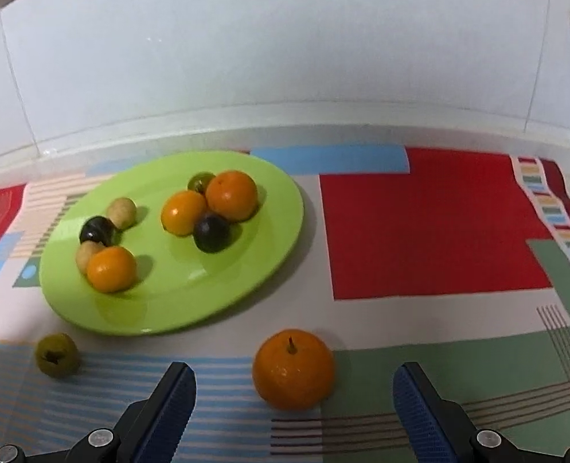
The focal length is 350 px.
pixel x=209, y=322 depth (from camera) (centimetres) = 21
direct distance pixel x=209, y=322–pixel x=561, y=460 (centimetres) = 19
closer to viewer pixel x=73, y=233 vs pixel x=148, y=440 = pixel x=148, y=440
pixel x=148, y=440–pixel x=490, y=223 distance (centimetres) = 30
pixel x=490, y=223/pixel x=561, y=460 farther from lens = pixel x=490, y=223
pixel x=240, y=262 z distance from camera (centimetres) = 23
